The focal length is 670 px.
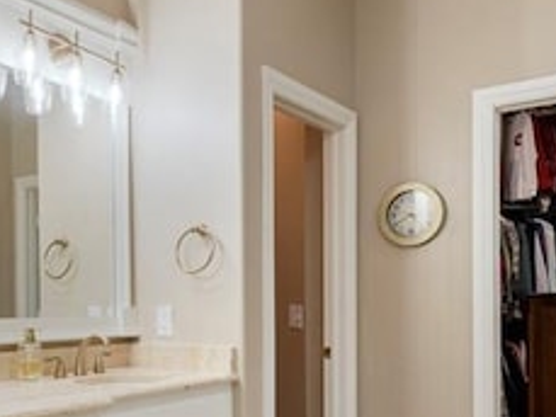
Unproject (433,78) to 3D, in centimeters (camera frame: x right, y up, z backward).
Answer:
(70, 59, -345)

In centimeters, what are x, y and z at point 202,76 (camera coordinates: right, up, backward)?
(-32, 52, -278)

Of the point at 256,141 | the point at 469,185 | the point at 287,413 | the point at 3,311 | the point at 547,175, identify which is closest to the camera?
the point at 3,311

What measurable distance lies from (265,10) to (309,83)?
42cm

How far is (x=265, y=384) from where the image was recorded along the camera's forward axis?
2.74 m

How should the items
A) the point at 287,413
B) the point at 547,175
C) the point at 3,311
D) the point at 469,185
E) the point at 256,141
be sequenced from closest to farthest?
the point at 3,311 → the point at 256,141 → the point at 469,185 → the point at 287,413 → the point at 547,175

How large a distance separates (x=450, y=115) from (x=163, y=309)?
1.64m

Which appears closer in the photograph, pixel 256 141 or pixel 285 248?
pixel 256 141

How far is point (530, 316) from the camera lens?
4.56 meters

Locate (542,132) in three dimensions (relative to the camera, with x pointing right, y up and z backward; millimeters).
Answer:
(1757, 483, -5083)

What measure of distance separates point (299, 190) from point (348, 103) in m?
0.69

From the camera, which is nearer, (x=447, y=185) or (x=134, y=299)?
(x=134, y=299)

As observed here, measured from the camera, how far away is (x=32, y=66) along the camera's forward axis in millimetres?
2554

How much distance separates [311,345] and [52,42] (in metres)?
2.03

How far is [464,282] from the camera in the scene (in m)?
3.24

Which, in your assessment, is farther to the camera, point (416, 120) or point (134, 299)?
point (416, 120)

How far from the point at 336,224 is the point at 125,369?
4.38 feet

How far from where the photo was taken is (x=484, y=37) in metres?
3.38

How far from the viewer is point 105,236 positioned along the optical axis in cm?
278

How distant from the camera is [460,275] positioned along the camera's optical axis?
3.26m

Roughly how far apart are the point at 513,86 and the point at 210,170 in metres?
1.44

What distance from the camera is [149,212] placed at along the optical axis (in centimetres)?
285

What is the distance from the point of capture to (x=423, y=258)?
335cm
